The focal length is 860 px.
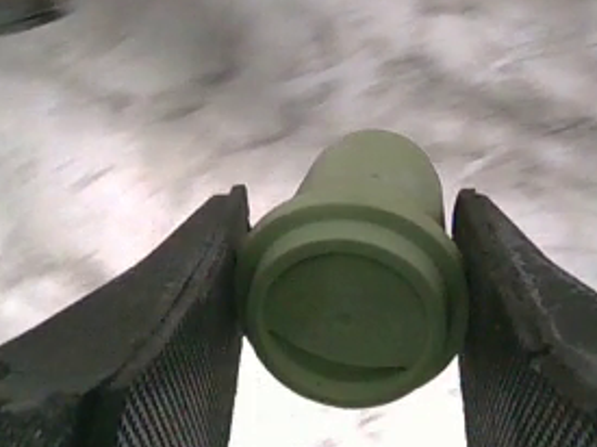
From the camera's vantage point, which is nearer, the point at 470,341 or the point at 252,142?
the point at 470,341

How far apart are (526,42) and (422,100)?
44 millimetres

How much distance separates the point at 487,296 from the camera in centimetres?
10.3

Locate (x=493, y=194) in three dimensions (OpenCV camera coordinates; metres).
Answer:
(0.070, -0.010, 0.302)

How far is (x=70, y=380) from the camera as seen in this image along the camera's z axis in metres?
0.07

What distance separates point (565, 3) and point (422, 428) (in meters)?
0.16

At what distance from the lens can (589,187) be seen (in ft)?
0.94

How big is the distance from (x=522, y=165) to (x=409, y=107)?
4.7 centimetres

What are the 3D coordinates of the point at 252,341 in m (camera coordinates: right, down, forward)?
(-0.007, 0.017, 0.130)

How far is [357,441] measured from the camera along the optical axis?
0.33 metres

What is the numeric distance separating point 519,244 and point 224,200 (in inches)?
1.94

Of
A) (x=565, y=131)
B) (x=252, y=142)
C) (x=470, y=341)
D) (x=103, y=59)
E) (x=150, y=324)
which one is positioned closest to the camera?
(x=150, y=324)

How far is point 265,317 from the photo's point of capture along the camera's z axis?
12.8 centimetres

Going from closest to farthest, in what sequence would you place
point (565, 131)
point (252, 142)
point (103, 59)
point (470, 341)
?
point (470, 341), point (565, 131), point (252, 142), point (103, 59)

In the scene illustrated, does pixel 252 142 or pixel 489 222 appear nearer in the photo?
pixel 489 222

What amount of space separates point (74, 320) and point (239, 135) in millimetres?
256

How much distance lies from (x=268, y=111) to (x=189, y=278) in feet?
0.79

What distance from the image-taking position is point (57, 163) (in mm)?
386

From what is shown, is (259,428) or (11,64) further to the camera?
(11,64)

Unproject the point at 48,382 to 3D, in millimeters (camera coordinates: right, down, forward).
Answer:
(-21, 13, 75)

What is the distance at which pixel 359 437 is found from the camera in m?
0.33

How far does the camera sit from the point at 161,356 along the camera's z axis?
85 millimetres

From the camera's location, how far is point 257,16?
13.31 inches
